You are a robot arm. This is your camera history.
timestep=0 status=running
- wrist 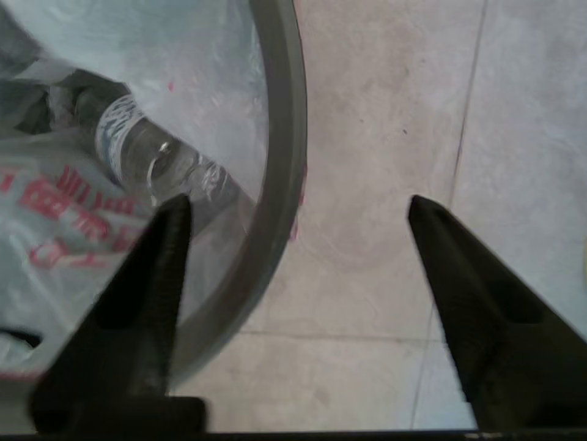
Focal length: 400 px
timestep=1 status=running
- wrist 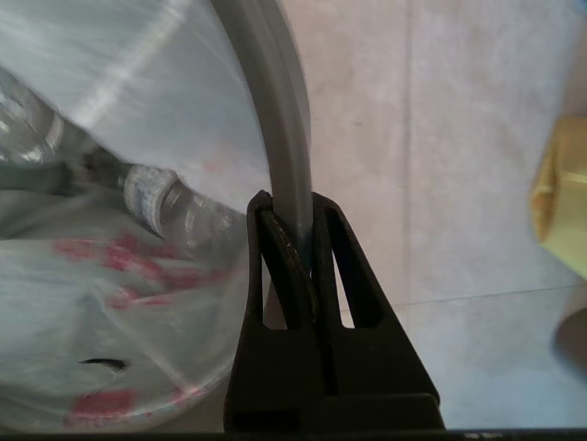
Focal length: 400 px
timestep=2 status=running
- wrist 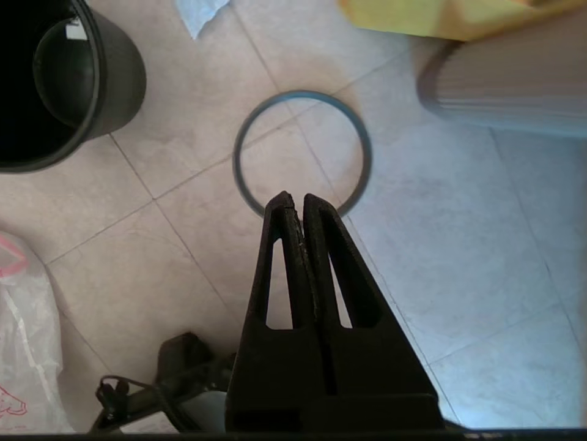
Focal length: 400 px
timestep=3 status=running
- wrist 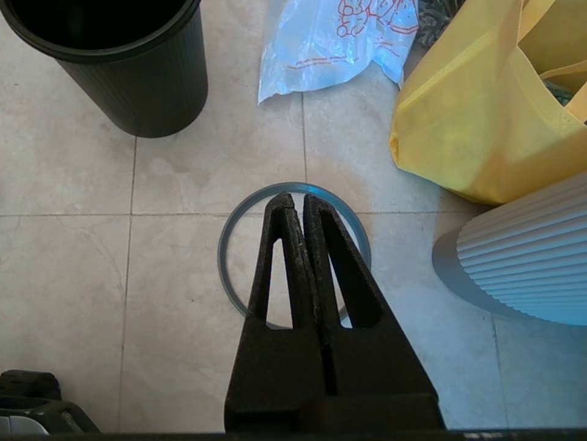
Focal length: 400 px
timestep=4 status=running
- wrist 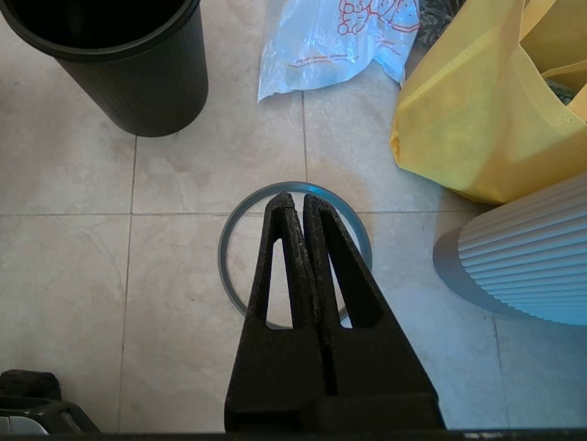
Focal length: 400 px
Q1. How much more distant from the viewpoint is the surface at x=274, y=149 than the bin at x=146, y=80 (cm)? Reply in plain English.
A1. Depth difference is 20.2 cm.

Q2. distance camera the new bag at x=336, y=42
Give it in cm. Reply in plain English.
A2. Somewhere near 67.4 cm.

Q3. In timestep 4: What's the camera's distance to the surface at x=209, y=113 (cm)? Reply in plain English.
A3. The surface at x=209, y=113 sits about 71.1 cm away.

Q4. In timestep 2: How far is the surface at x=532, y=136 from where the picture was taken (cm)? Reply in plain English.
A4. It's 76.1 cm away.

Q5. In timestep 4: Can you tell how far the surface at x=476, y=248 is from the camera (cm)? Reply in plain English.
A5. I'd say 54.4 cm.

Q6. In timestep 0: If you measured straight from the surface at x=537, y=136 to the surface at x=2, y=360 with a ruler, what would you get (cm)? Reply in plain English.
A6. approx 47.4 cm

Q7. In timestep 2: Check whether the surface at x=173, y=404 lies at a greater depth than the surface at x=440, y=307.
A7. nope

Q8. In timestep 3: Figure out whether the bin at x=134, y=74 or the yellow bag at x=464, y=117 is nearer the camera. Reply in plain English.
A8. The bin.

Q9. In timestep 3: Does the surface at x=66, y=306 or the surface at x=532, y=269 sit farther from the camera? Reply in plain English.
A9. The more distant is the surface at x=66, y=306.

